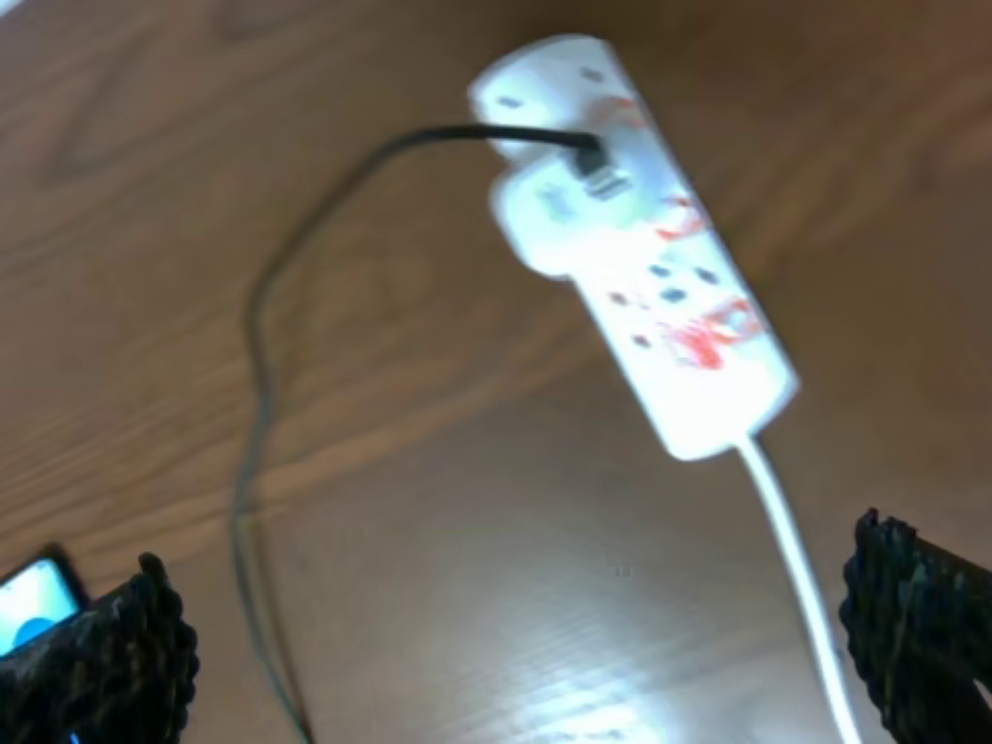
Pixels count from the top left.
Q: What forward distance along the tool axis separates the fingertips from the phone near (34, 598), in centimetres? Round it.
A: The phone near (34, 598): 23 centimetres.
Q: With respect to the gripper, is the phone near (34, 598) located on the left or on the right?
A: Looks like left.
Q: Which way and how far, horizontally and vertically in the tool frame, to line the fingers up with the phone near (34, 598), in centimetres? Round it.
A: The gripper should go 28 centimetres left and 22 centimetres down.
